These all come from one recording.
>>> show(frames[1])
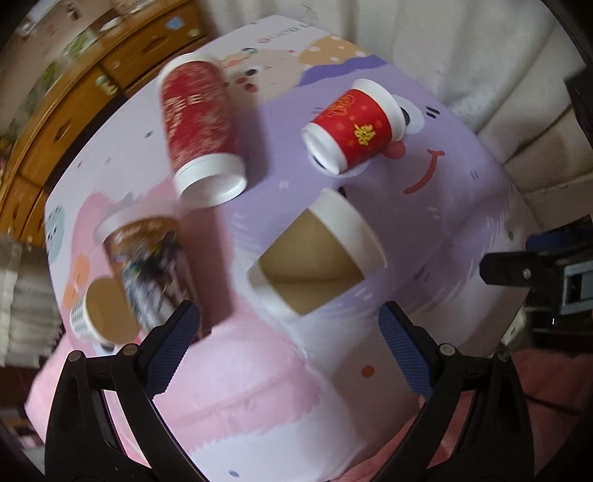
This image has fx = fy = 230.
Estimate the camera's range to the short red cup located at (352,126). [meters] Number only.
0.222
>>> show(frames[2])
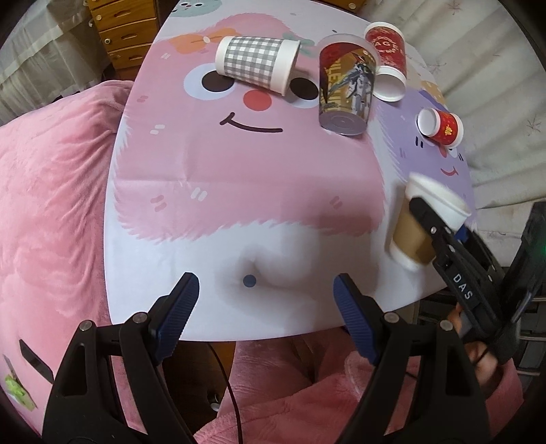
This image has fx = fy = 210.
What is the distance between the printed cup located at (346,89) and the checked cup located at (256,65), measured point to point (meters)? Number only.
0.119
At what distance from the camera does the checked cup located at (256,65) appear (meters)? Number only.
0.217
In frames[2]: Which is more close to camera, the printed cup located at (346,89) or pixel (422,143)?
printed cup located at (346,89)
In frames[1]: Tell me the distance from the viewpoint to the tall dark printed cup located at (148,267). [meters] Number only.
0.183
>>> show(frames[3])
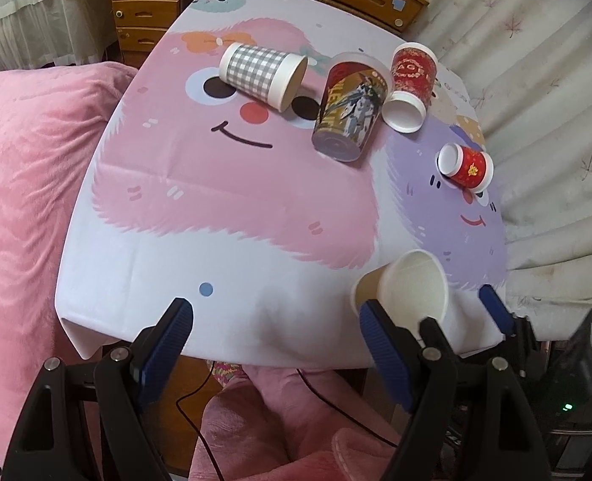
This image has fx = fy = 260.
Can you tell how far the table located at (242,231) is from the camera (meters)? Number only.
0.298
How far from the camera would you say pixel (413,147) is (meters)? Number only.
0.427
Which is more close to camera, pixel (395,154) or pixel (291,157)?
pixel (291,157)
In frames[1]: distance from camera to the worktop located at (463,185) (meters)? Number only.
0.262
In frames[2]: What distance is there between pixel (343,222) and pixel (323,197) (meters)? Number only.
0.045
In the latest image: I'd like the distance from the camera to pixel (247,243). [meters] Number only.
0.297
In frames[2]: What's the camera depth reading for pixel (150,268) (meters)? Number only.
0.217
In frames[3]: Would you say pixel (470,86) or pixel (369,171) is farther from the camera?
pixel (470,86)
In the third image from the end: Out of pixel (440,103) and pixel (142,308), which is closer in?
pixel (142,308)
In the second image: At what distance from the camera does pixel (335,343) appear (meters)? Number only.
0.434
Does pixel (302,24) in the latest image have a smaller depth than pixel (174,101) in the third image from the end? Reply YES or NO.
NO
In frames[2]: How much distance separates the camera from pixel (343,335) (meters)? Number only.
0.445
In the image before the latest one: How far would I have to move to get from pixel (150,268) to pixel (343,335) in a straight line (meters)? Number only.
0.470
